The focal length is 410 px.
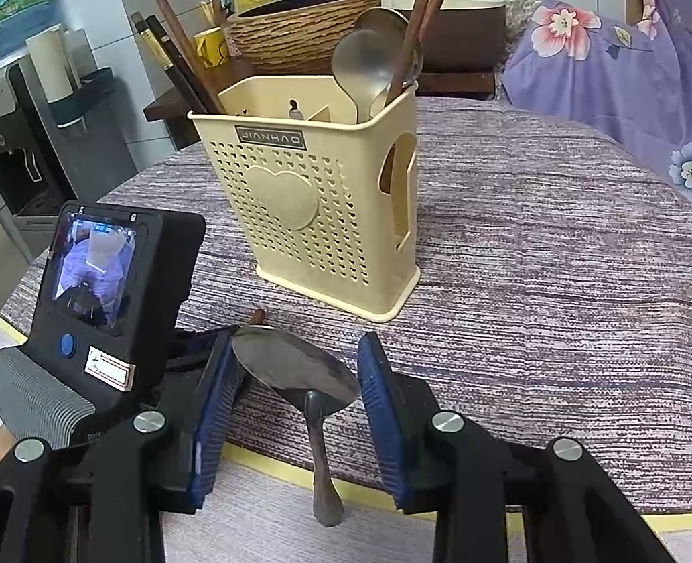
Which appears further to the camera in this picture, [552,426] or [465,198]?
[465,198]

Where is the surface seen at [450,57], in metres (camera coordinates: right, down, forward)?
(0.197, -0.390, 0.643)

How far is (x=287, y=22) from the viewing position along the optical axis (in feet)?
2.231

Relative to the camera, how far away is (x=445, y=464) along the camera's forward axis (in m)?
0.074

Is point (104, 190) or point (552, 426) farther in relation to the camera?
point (104, 190)

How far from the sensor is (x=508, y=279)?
307 mm

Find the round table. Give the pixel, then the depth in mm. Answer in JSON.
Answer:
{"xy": [564, 277], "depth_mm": 295}

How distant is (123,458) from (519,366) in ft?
0.808

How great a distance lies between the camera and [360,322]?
0.302 metres

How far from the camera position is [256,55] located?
2.545 ft

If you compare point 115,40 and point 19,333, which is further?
point 115,40

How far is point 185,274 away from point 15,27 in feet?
3.268

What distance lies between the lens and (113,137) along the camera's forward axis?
950mm

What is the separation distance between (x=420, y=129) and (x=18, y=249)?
1184mm

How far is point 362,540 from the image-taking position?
193 mm

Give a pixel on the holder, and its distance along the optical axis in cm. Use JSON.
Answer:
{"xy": [317, 210], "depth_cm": 24.9}

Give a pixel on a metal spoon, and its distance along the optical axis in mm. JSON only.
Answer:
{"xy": [297, 367], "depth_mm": 116}

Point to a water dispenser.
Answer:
(29, 129)

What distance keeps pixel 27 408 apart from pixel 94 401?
3.2 centimetres

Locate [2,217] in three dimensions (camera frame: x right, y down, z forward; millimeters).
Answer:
(-995, -162, 883)

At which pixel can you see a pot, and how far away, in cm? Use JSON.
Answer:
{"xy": [455, 31], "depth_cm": 59.2}

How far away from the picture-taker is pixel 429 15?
17.9 cm
